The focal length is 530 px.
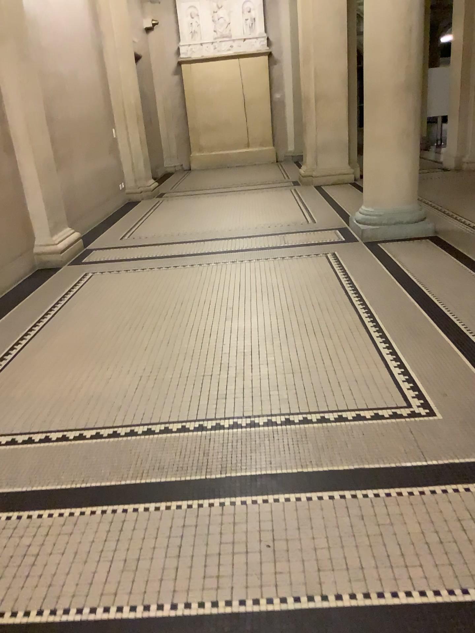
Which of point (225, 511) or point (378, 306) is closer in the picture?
point (225, 511)

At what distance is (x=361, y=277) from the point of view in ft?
13.8

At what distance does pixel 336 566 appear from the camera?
1.61m

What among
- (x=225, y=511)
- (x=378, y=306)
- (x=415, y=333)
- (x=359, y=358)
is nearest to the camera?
(x=225, y=511)

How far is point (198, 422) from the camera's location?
95.7 inches

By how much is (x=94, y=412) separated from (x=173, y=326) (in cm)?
108

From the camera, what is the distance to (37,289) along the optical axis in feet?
15.4

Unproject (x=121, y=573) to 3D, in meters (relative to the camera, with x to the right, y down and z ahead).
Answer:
(-0.36, 0.83, 1.65)

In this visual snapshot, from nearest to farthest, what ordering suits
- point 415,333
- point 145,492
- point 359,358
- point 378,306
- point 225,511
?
1. point 225,511
2. point 145,492
3. point 359,358
4. point 415,333
5. point 378,306

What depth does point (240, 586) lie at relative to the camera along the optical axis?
1.57 metres

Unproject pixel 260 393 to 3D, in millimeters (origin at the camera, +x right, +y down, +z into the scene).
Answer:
(117, 420, 2637)

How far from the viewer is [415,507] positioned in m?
1.81

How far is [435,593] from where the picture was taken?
1.48 meters

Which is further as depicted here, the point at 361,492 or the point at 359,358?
the point at 359,358

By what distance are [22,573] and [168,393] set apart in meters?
1.16

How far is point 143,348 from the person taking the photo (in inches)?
129

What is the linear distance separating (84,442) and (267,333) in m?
1.37

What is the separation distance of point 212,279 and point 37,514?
2806mm

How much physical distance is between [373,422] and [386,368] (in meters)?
0.51

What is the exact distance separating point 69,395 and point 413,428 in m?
1.73

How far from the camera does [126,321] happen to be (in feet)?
12.2

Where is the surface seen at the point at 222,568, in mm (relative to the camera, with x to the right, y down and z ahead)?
(-43, 810, 1642)
